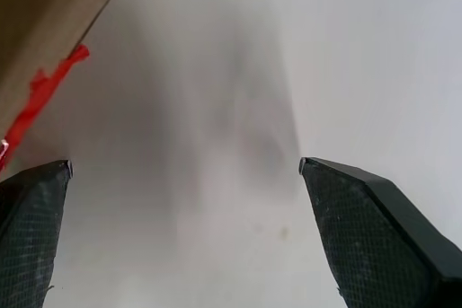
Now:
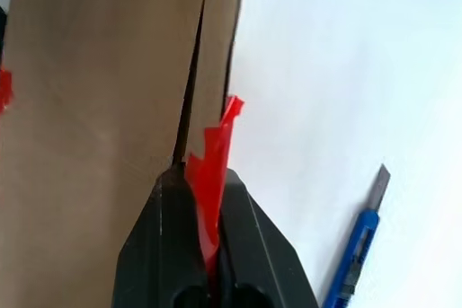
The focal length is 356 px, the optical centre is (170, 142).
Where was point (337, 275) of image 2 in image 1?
out of view
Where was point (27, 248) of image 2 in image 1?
out of view
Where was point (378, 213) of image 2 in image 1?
out of view
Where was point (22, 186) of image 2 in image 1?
out of view
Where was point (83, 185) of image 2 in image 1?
out of view
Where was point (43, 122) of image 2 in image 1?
out of view
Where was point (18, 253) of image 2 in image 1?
out of view
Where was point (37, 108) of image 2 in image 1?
out of view
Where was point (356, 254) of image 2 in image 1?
out of view
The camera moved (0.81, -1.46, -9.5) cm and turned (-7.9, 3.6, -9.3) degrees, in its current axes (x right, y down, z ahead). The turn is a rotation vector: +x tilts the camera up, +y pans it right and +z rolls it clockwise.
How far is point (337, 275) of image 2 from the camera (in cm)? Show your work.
In image 1: out of view, so can't triangulate
Depth by eye ≈ 22.4 cm
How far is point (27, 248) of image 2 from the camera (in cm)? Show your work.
In image 1: out of view, so can't triangulate
Depth by eye ≈ 10.8 cm
